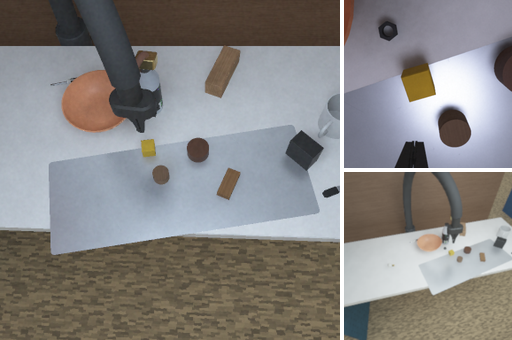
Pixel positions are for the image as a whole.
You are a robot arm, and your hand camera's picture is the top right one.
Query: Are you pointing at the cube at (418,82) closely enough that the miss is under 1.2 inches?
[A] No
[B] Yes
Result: [B]
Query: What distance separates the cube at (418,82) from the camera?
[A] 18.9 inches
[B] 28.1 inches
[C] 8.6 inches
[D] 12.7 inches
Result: [C]
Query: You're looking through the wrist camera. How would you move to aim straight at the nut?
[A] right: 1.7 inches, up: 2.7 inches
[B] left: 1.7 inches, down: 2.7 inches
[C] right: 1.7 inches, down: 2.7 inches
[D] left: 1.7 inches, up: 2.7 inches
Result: [D]
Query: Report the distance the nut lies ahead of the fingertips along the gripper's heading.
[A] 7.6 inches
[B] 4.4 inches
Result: [B]
